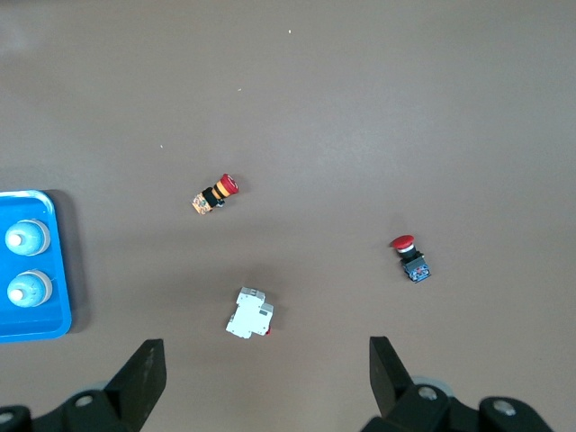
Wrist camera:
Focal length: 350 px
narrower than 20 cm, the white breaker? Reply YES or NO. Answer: YES.
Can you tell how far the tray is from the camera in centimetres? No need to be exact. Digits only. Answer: 63
